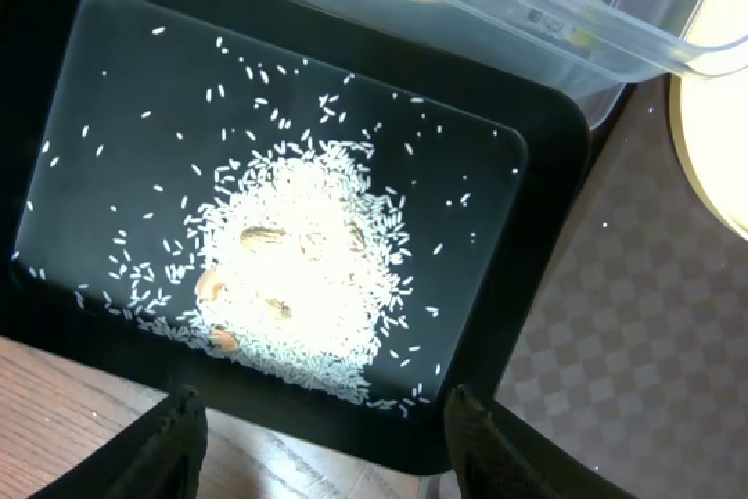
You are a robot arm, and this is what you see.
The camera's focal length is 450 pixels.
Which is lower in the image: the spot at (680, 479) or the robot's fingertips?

The spot at (680, 479)

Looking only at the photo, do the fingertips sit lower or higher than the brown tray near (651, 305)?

Lower

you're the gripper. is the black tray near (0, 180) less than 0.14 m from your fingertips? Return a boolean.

False

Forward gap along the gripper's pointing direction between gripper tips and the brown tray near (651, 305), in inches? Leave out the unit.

5.2

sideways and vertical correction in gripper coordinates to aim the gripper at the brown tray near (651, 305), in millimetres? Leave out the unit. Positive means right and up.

+178, -60

